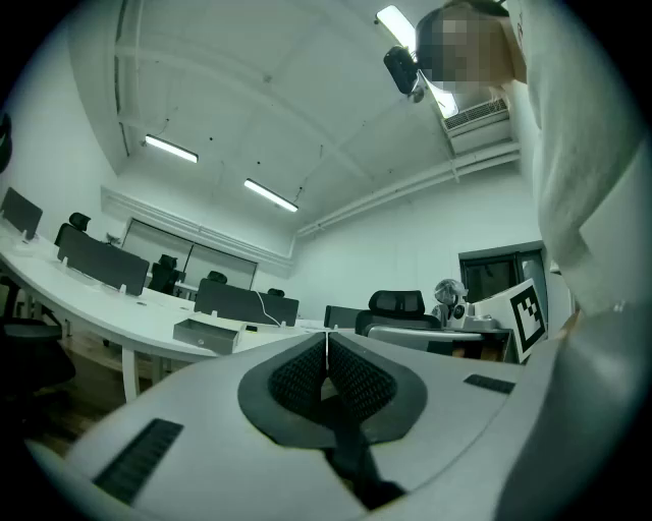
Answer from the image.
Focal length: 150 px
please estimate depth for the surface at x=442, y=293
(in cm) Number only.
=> 85.1
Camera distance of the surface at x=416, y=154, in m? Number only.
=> 2.015
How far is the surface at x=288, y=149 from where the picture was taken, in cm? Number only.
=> 234.6
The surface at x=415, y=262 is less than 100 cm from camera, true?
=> no
